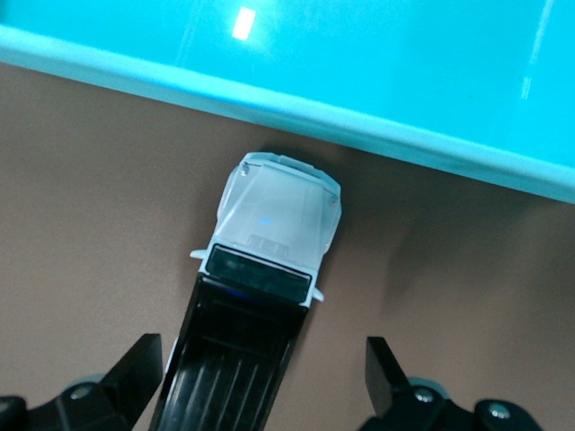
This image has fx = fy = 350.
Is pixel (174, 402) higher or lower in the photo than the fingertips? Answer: lower
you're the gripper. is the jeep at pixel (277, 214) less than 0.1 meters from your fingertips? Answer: yes
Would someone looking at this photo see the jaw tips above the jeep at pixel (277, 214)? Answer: no
